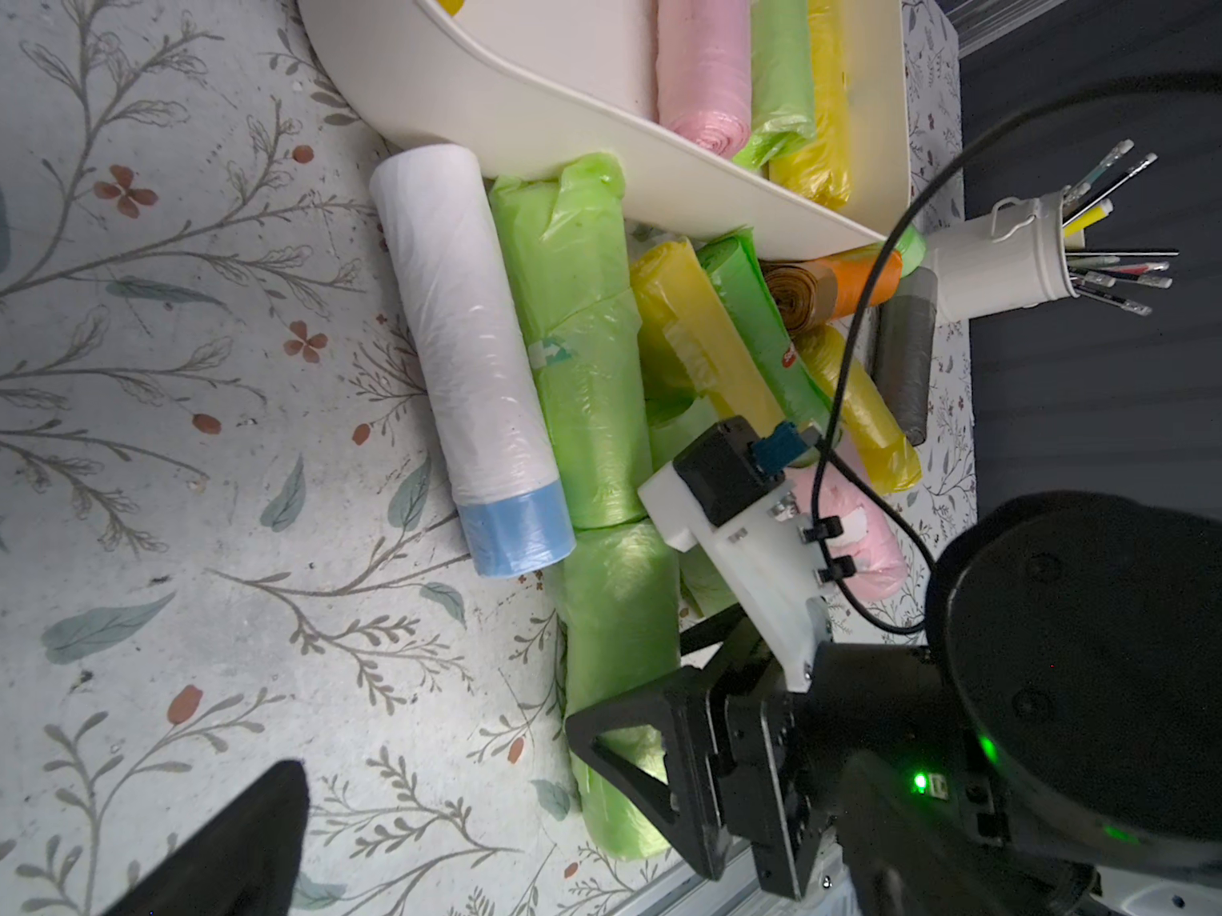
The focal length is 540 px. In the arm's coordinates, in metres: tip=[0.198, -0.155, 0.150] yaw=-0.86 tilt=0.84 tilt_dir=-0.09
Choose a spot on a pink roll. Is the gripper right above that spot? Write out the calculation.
Pink roll: pixel (707, 78)
Going straight down, the gripper lands at: (343, 647)
Offset right in the image ≈ 0.161 m
Offset up in the image ≈ 0.260 m
Image right, in the arm's axes = (cos(yaw), sin(yaw)) = (cos(-0.86), sin(-0.86)) = (0.652, -0.758)
Image up, in the arm's axes = (-sin(yaw), cos(yaw)) = (0.758, 0.652)
Move = offset right × image right + offset up × image up = 0.161 × (0.652, -0.758) + 0.260 × (0.758, 0.652) = (0.302, 0.047) m
Goal = tip + move = (0.198, -0.155) + (0.302, 0.047) = (0.500, -0.108) m
Length of the move = √(0.302² + 0.047²) = 0.306 m
Lined up (within 0.02 m)? 0.306 ≥ 0.02, so no
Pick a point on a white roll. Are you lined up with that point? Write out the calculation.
White roll: pixel (429, 191)
Going straight down, the gripper lands at: (343, 647)
Offset right in the image ≈ 0.012 m
Offset up in the image ≈ 0.149 m
Image right, in the arm's axes = (cos(yaw), sin(yaw)) = (cos(-0.86), sin(-0.86)) = (0.652, -0.758)
Image up, in the arm's axes = (-sin(yaw), cos(yaw)) = (0.758, 0.652)
Move = offset right × image right + offset up × image up = 0.012 × (0.652, -0.758) + 0.149 × (0.758, 0.652) = (0.121, 0.088) m
Goal = tip + move = (0.198, -0.155) + (0.121, 0.088) = (0.319, -0.067) m
Length of the move = √(0.121² + 0.088²) = 0.150 m
Lined up (within 0.02 m)? 0.150 ≥ 0.02, so no
